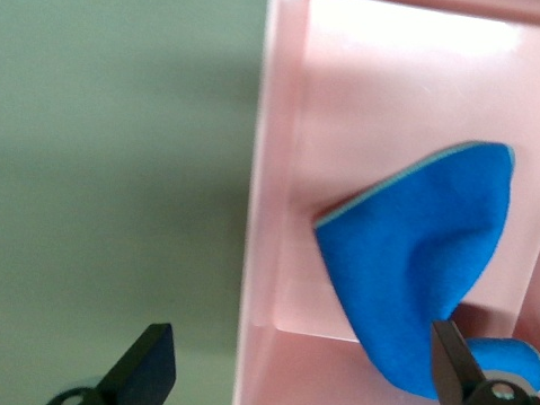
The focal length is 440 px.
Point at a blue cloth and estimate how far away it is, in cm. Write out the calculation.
Location: (406, 248)
Opposite edges: (325, 215), (478, 277)
Size in pixels = sqrt((478 - 325)^2 + (277 - 215)^2) = 165 px
Actual size: about 12.6 cm
Depth = focal length * actual size / size in pixels = 440 * 12.6 / 165 = 33.6 cm
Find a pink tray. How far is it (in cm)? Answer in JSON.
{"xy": [399, 62], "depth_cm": 32.9}
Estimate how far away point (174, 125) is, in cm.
35.4
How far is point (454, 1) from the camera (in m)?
0.28
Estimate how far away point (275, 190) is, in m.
0.32
